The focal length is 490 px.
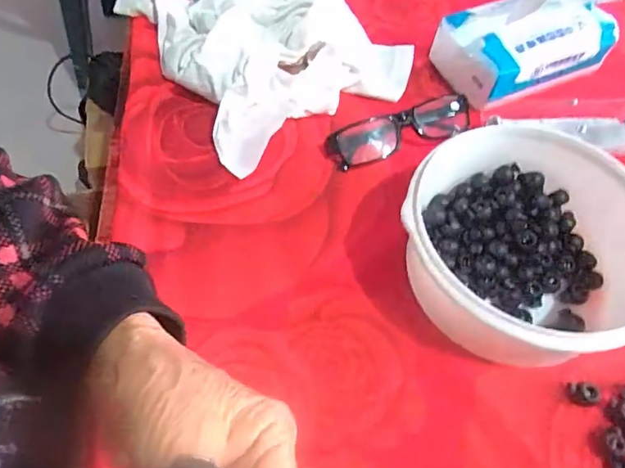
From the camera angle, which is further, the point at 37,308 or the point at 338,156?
the point at 338,156

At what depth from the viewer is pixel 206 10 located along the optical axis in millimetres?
477

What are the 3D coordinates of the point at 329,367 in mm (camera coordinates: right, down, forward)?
(11, 87, 318)

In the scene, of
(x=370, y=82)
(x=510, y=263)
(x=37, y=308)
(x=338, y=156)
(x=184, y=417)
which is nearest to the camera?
(x=184, y=417)

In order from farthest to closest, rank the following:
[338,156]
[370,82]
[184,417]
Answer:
[370,82]
[338,156]
[184,417]

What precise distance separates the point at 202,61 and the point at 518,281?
31.1 centimetres

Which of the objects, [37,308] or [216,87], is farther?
[216,87]

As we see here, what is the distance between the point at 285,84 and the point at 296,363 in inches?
9.82

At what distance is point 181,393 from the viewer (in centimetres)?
20.2

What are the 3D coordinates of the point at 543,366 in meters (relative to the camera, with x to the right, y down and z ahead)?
(0.152, 0.087, 0.315)

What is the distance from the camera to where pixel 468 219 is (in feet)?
1.166

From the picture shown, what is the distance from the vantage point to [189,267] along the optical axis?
351 mm

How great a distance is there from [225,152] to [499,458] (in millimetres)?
297

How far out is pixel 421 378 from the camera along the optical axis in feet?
1.034

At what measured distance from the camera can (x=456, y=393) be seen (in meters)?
0.309

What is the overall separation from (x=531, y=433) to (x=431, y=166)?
188 mm

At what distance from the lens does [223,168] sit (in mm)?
399

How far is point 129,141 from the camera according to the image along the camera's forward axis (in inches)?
16.26

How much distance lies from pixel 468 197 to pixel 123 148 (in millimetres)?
280

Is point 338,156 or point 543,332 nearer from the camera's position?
point 543,332

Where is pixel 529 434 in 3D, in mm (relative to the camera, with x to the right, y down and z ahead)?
(135, 124, 297)

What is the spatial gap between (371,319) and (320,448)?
90 millimetres

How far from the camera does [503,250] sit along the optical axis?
0.346 m
